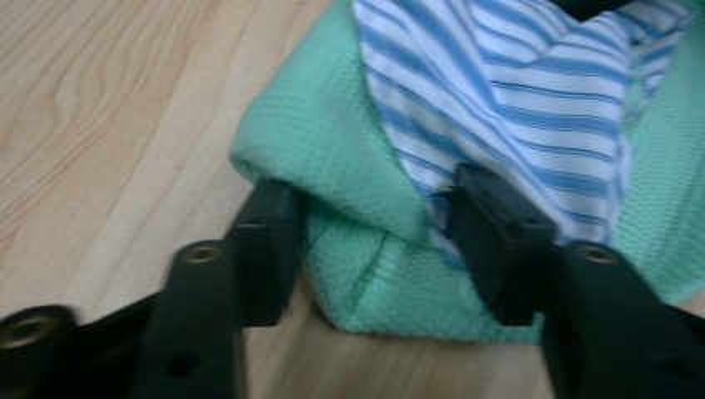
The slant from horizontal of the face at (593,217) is 29 degrees.
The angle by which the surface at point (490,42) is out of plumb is 79 degrees.
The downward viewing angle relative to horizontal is 70 degrees.
